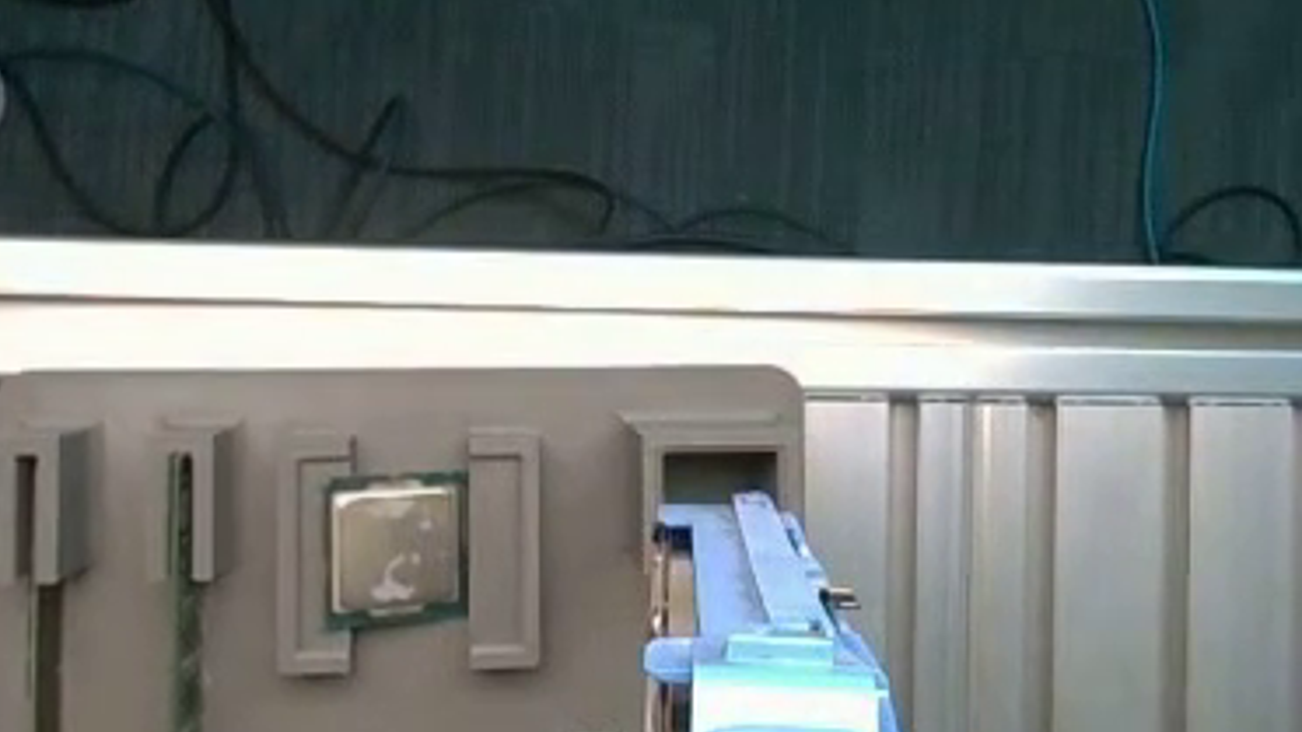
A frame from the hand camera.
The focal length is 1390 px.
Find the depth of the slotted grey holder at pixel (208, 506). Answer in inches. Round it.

13 in

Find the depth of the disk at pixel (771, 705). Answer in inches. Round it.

5 in

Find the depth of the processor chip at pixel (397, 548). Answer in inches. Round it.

14 in

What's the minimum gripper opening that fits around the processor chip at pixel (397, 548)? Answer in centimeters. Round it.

3 cm

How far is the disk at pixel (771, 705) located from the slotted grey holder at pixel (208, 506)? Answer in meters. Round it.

0.24 m

